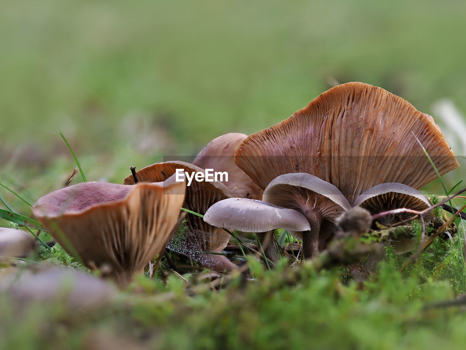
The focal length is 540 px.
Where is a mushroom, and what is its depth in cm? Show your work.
Position in the image: (350, 142)
Edges: (238, 148), (445, 140)
Size in pixels = √((445 − 238)² + (148 − 140)²) = 207 px
True size ≈ 8.5 cm
Depth = focal length × true size / size in pixels = 540 × 8.5 / 207 = 22.2 cm
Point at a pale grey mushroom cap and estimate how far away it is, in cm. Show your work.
Position in the image: (254, 216)
Edges: (206, 212), (308, 222)
Size in pixels = √((308 − 206)² + (222 − 212)²) = 102 px
True size ≈ 3.9 cm
Depth = focal length × true size / size in pixels = 540 × 3.9 / 102 = 20.6 cm
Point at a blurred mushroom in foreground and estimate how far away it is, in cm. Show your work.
Position in the image: (113, 223)
Edges: (43, 225), (176, 221)
Size in pixels = √((176 − 43)² + (225 − 221)²) = 133 px
True size ≈ 4.7 cm
Depth = focal length × true size / size in pixels = 540 × 4.7 / 133 = 19.1 cm
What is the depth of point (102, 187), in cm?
21.7
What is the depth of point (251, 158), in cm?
24.0
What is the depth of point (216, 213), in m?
0.21
